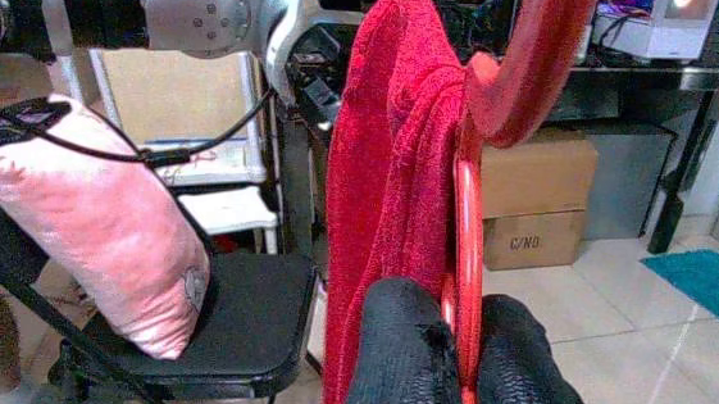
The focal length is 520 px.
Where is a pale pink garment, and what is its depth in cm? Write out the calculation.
Position in the image: (104, 216)
Endpoints: (69, 270), (161, 185)
Size in the image = √((161 − 69)² + (270 − 185)²) = 125 px
True size ≈ 19.5 cm
Depth = focal length × true size / size in the image = 520 × 19.5 / 125 = 81.1 cm
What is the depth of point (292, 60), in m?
0.306
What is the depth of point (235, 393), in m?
0.792
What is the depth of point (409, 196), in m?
0.106
